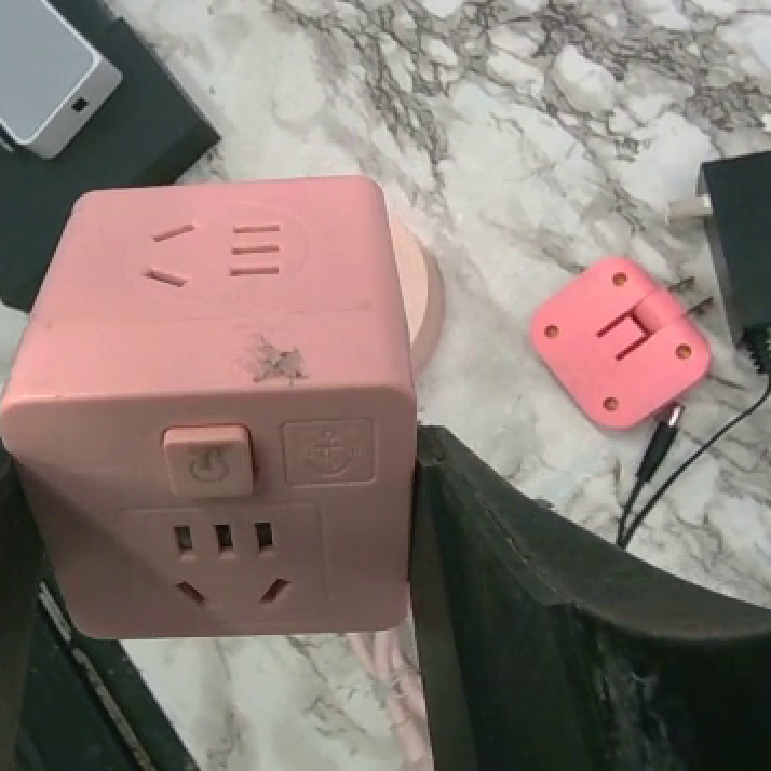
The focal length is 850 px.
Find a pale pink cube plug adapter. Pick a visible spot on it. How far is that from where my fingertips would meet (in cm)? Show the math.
Where the fingertips would meet: at (243, 443), depth ~ 14.9 cm
Pale pink cube plug adapter: at (210, 411), depth ~ 11.6 cm
Forward = object depth - fingertip depth = 11.6 - 14.9 = -3.3 cm
Right of the fingertips ~ -0.3 cm
Down from the fingertips ~ -0.9 cm
Distance = sqrt(forward**2 + right**2 + down**2) = sqrt((-3.3)**2 + (-0.3)**2 + (-0.9)**2) = 3.4 cm
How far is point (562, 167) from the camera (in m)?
0.403
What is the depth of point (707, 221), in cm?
36.0
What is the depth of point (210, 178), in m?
0.485
